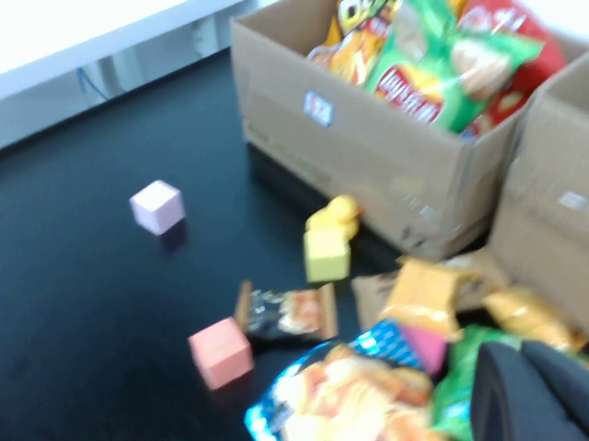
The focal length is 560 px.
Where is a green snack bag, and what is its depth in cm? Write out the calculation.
Pixel: (438, 71)
Edge pixels: (387, 40), (500, 90)
Span in pixels = sqrt((500 - 387)**2 + (90 - 40)**2) = 124 px
Physical span ~ 11.2 cm
Distance from the camera = focal length * physical span / span in pixels = 560 * 11.2 / 124 = 50.6 cm
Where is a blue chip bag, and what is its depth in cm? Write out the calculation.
Pixel: (364, 388)
Edge pixels: (274, 380), (430, 380)
Span in pixels = 430 - 274 = 156 px
Physical span ~ 11.8 cm
Distance from the camera = focal length * physical span / span in pixels = 560 * 11.8 / 156 = 42.4 cm
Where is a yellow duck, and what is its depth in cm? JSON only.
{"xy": [340, 213], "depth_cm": 56.5}
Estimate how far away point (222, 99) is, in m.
0.766
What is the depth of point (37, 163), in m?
0.686
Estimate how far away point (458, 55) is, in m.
0.491
